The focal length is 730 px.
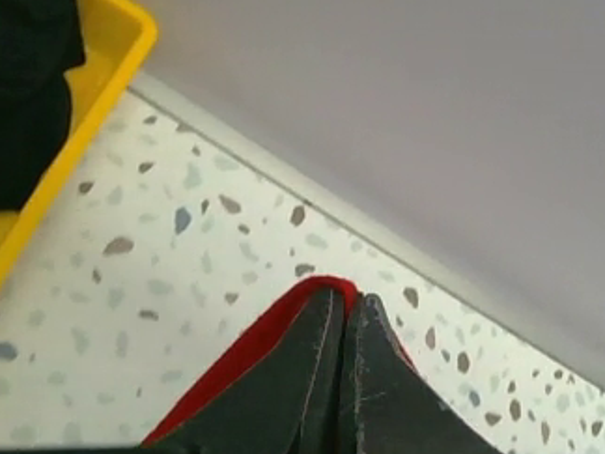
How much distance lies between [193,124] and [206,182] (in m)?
0.05

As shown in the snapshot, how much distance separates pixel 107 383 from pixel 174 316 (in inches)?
2.58

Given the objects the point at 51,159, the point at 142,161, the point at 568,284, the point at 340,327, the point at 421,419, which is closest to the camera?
the point at 421,419

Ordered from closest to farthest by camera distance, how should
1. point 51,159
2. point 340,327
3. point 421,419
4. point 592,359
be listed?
point 421,419, point 340,327, point 51,159, point 592,359

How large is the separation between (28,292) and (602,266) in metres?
0.46

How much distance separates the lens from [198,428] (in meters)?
0.08

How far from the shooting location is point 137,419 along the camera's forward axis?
1.670 ft

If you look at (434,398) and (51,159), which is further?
(51,159)

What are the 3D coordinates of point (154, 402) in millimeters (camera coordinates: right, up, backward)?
(-100, -119, -518)

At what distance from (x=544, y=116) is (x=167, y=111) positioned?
29.5cm

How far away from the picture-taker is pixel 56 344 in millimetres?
500

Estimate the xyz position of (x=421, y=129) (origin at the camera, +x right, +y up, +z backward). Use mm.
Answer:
(91, 75, -551)

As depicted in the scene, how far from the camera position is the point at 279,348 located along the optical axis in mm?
111

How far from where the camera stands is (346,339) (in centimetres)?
11.5

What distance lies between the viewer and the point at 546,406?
68.9 cm

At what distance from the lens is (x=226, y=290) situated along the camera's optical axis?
570 millimetres

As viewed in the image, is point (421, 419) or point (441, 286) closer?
point (421, 419)

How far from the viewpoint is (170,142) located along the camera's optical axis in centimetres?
58.8

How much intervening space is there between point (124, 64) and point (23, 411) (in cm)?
23.6

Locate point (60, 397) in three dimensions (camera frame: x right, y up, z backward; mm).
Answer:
(-153, -108, -491)

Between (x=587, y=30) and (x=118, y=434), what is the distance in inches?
15.63

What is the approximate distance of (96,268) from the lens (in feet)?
1.74

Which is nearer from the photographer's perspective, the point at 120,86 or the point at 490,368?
the point at 120,86
